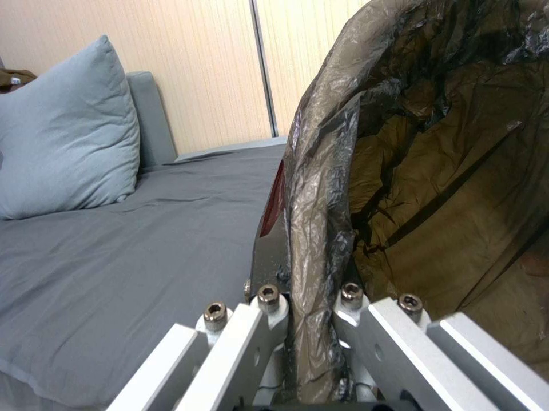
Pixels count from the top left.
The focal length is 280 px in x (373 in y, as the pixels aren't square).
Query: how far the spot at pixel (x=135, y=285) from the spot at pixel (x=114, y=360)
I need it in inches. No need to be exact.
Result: 5 inches
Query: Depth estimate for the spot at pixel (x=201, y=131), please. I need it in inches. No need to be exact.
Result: 46 inches
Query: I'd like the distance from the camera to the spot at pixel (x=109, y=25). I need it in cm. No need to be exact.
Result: 110 centimetres
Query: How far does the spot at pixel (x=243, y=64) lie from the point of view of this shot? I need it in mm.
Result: 1013 millimetres
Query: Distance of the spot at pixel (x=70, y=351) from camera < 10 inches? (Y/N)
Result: N
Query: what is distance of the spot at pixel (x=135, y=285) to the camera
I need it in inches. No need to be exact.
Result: 19 inches
